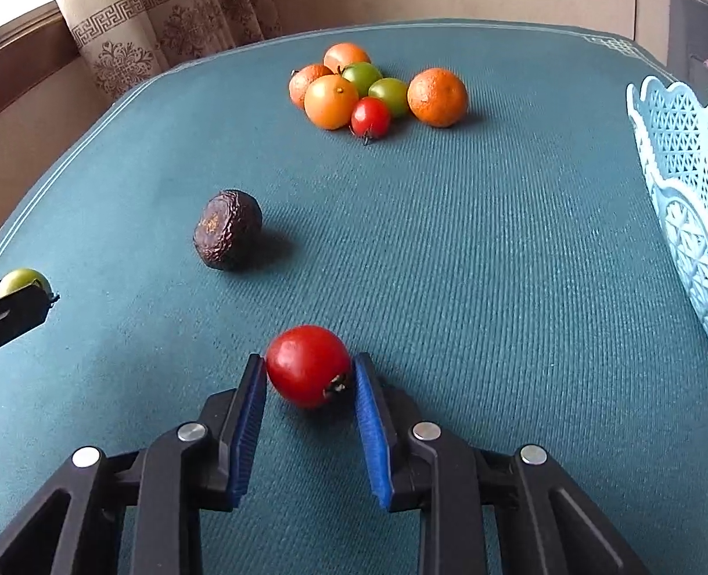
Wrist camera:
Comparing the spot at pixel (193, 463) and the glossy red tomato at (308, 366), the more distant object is the glossy red tomato at (308, 366).
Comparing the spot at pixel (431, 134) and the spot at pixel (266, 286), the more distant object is the spot at pixel (431, 134).
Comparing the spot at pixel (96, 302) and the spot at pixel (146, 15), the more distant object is the spot at pixel (146, 15).
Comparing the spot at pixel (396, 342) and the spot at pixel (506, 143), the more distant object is the spot at pixel (506, 143).
